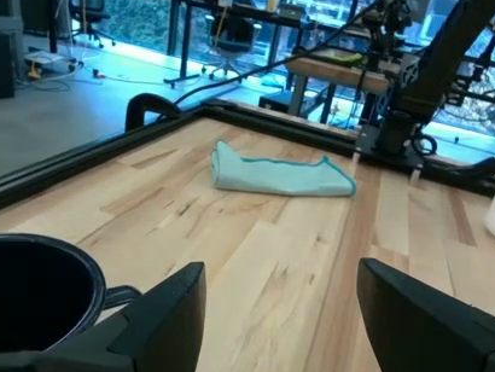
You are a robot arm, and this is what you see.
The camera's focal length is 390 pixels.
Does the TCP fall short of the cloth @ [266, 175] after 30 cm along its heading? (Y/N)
Y
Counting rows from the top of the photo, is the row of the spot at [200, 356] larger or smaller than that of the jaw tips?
larger
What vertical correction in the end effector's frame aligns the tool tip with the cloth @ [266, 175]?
down by 8.7 cm
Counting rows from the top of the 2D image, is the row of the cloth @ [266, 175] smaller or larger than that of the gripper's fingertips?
smaller
